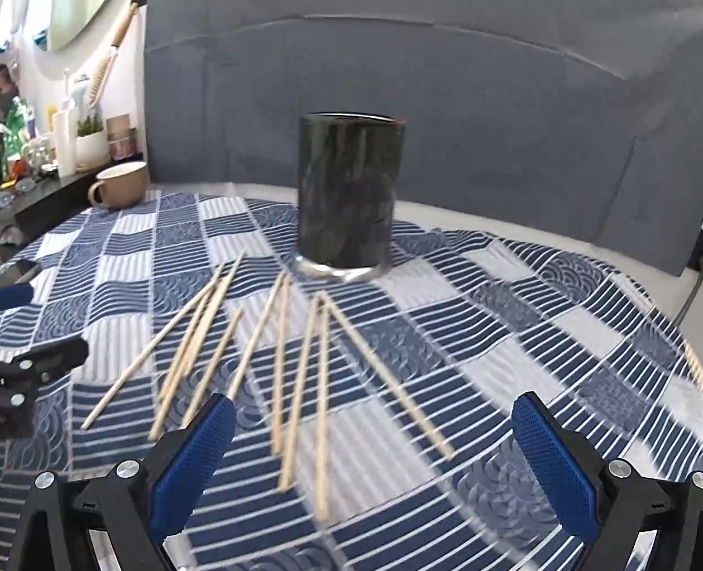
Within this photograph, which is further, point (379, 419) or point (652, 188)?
point (652, 188)

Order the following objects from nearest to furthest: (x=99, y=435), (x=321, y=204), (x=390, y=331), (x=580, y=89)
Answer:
(x=99, y=435), (x=390, y=331), (x=321, y=204), (x=580, y=89)

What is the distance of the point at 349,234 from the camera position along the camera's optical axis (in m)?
0.338

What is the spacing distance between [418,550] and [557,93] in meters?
0.589

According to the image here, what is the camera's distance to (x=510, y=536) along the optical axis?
0.140 meters

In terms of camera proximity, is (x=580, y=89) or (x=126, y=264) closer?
(x=126, y=264)

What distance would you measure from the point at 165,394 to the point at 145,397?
1.6 centimetres

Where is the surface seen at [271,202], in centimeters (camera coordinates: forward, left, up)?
(53.6, 13.0, 13.3)

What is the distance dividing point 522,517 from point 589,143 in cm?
54.4

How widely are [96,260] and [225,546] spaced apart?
0.385 meters

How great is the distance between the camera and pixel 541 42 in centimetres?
37.0

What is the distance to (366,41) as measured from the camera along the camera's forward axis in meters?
0.442

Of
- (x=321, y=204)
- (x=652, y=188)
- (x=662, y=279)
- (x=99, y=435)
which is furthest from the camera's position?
(x=662, y=279)

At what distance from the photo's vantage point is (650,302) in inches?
12.95

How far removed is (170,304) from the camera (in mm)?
301

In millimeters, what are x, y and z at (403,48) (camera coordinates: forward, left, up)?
(436, -74, 366)

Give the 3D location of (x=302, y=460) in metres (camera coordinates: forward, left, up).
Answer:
(0.184, 0.030, -0.103)

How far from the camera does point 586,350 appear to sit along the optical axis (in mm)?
283

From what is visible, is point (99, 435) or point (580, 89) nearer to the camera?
point (99, 435)

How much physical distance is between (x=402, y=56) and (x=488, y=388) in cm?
47.9

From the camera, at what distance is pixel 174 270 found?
35.3 centimetres

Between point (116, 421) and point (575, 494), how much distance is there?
0.836 feet

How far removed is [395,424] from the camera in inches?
8.33
